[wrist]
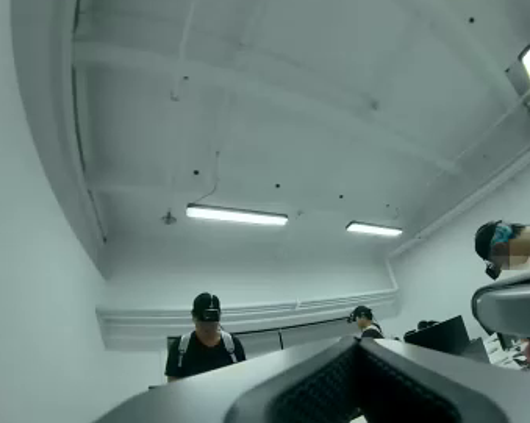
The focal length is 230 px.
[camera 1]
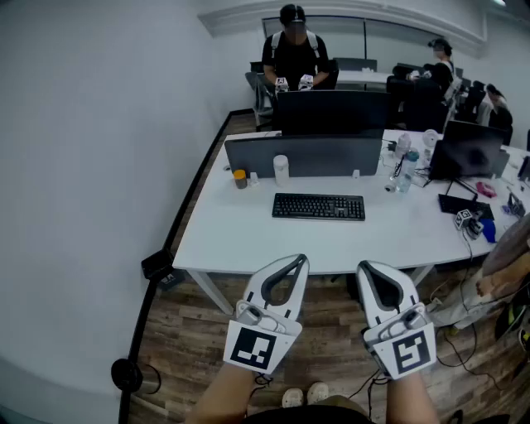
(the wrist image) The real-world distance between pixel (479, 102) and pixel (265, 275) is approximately 13.4 feet.
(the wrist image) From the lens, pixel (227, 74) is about 6.4 feet away.
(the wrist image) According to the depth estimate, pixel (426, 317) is 10.7 feet from the camera.
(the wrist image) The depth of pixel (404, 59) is 6.2 feet.
